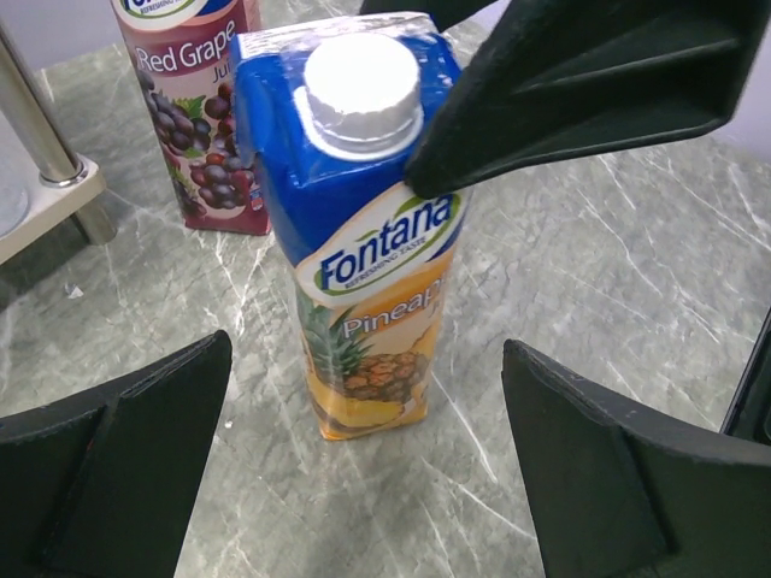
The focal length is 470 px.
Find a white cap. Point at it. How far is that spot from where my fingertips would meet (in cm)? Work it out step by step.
Where the fingertips would meet: pixel (365, 348), depth: about 14.9 cm
White cap: pixel (363, 77), depth: about 11.5 cm
Ahead = object depth - fingertip depth = 11.5 - 14.9 = -3.4 cm
Right of the fingertips: about 0.1 cm
Down from the fingertips: about -7.0 cm
Straight-line distance = sqrt(ahead^2 + right^2 + down^2) = sqrt((-3.4)^2 + 0.1^2 + (-7.0)^2) = 7.8 cm
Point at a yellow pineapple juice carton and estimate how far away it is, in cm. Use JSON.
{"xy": [339, 95], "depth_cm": 11.3}
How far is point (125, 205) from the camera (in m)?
0.399
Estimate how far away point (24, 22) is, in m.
0.468
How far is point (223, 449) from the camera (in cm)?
29.3
